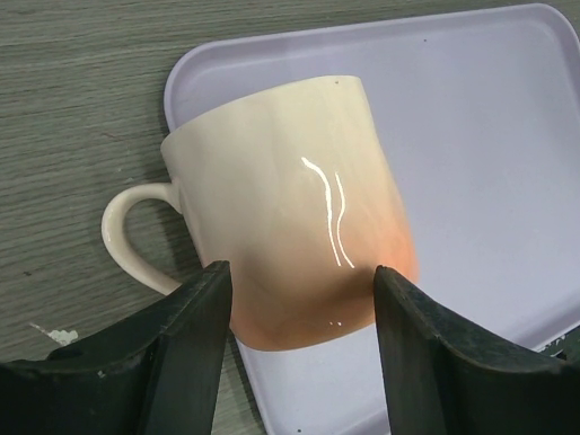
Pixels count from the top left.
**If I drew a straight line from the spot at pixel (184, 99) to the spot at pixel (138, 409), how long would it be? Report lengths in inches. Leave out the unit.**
7.1

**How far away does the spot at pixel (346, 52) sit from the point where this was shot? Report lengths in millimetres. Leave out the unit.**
259

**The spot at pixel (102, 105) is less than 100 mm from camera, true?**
nope

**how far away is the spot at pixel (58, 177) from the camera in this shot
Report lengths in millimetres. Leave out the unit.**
201

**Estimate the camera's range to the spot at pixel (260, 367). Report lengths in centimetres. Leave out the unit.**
22.0

